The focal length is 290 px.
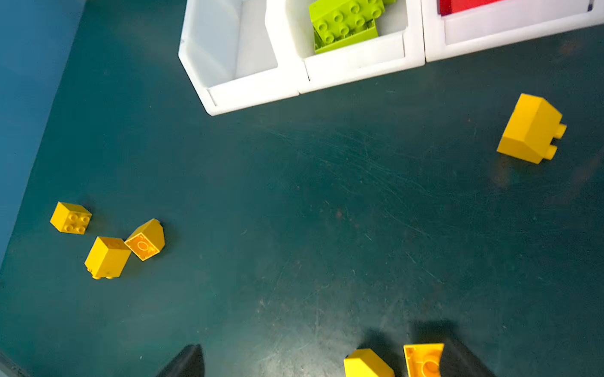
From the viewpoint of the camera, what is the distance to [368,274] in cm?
24.9

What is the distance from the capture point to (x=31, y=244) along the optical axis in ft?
1.70

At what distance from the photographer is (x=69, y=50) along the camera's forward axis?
644mm

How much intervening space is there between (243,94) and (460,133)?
219mm

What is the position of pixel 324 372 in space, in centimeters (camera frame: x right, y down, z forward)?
(2.0, 15.0, 24.5)

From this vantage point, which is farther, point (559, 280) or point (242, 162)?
point (242, 162)

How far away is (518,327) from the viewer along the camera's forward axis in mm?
196

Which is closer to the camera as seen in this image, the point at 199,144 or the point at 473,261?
the point at 473,261

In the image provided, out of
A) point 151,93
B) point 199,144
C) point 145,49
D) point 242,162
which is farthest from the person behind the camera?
point 145,49

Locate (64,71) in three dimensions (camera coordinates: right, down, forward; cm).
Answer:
(-50.0, -22.8, 62.9)

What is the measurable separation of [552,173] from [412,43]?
0.14 m

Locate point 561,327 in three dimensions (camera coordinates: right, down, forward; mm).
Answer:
(174, 87, 186)

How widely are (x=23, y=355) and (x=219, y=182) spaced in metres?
0.43

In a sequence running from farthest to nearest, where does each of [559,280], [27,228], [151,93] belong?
[27,228]
[151,93]
[559,280]

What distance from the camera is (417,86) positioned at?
0.27 metres

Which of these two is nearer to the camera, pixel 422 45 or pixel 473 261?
pixel 473 261

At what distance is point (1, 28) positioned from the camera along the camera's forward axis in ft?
1.84

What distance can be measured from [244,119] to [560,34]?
1.014 ft

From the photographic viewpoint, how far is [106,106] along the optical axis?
518mm

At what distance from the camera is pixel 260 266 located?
11.79 inches

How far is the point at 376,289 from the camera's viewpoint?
0.24m

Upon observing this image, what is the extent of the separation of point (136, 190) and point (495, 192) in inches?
17.29

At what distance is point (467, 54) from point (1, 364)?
0.76 metres
